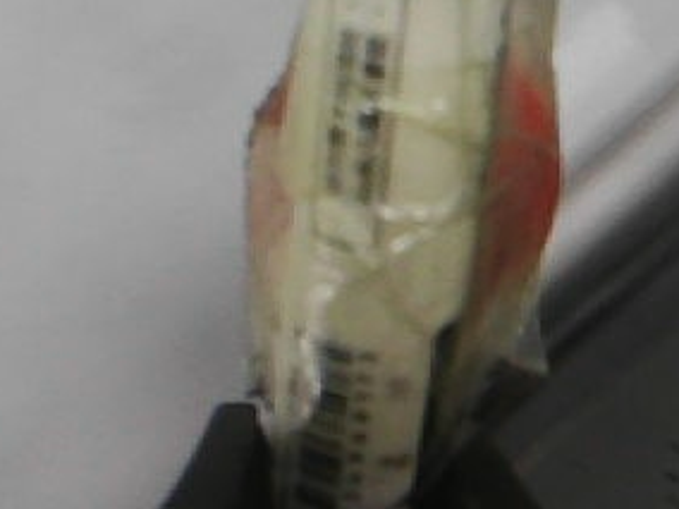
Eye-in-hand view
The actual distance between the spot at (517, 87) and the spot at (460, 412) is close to 3.0 centimetres.
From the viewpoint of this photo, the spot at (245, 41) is 19.0 centimetres away.
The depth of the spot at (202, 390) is 22.4 centimetres.
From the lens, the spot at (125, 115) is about 18.9 centimetres away.
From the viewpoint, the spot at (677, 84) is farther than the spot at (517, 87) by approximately 14.1 centimetres.
